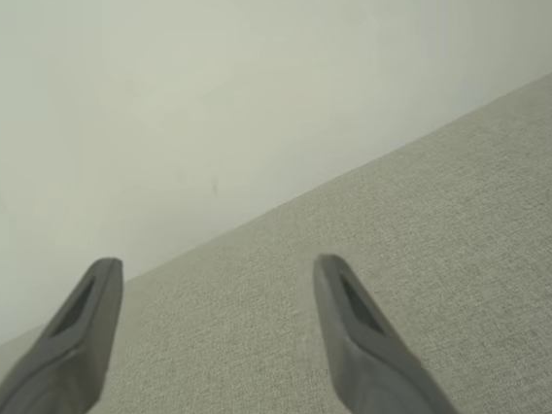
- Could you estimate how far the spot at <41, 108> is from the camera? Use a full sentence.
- Along the camera's viewing axis, the spot at <41, 108> is 0.606 m out.
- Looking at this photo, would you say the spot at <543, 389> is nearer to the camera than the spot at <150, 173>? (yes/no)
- yes
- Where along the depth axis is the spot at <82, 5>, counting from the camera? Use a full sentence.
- Measured from the camera, the spot at <82, 5> is 0.564 m away.
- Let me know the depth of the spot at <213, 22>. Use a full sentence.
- From where the picture was taken, the spot at <213, 22> is about 0.577 m away.
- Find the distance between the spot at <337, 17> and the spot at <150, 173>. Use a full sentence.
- distance from the spot at <337, 17> to the spot at <150, 173> is roughly 0.299 m
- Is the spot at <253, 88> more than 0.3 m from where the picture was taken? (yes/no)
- yes
